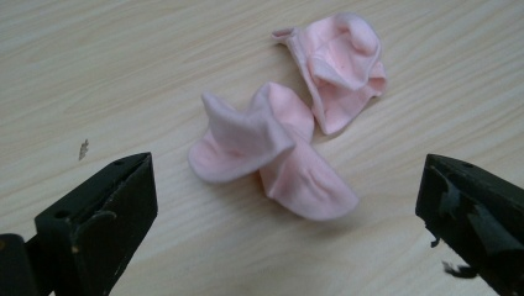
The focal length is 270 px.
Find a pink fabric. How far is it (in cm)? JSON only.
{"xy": [334, 47], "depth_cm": 19.9}
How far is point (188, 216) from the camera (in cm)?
16.8
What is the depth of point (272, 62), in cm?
21.4
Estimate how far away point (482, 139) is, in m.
0.18
